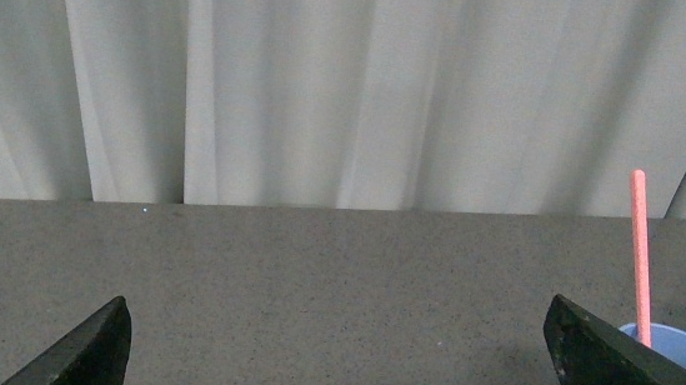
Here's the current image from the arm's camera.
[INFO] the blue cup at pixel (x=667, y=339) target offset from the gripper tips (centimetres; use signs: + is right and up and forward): (25.8, -18.1, 17.5)
